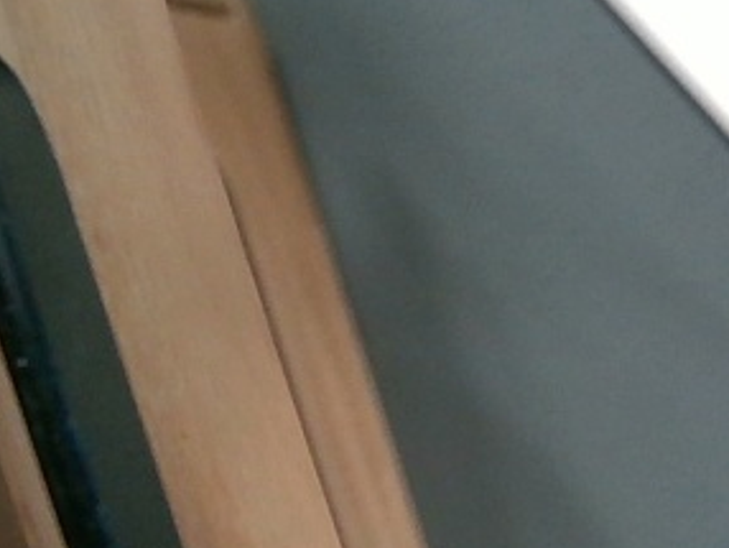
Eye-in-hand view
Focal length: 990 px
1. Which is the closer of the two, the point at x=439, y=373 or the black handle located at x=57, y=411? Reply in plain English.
the black handle located at x=57, y=411
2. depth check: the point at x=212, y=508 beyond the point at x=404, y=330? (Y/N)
N
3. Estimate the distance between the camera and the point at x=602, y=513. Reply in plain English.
The depth is 382 mm.
